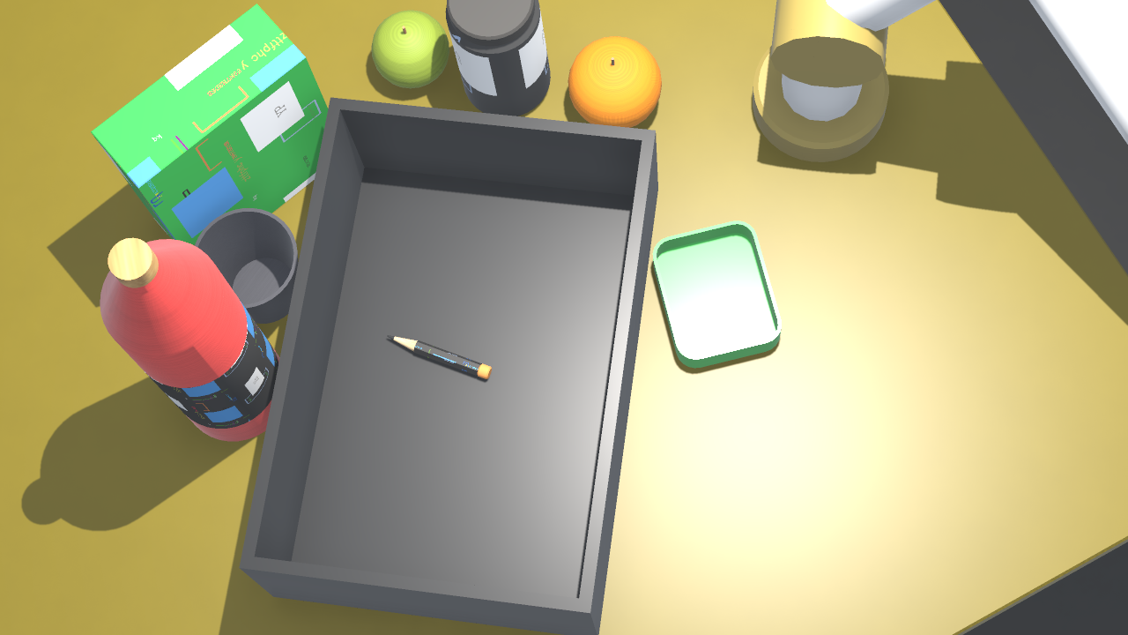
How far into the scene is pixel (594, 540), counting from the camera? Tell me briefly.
Along the camera's viewing axis, pixel (594, 540) is 1.38 metres out.
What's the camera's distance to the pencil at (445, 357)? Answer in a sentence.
Relative to the camera, the pencil at (445, 357) sits at a depth of 1.54 metres.
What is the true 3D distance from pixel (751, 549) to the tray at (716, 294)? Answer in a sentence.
Going straight from pixel (751, 549) to the tray at (716, 294) covers 0.21 metres.
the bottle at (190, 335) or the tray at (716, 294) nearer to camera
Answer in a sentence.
In the comparison between the bottle at (190, 335) and the tray at (716, 294), the closer to the camera is the bottle.
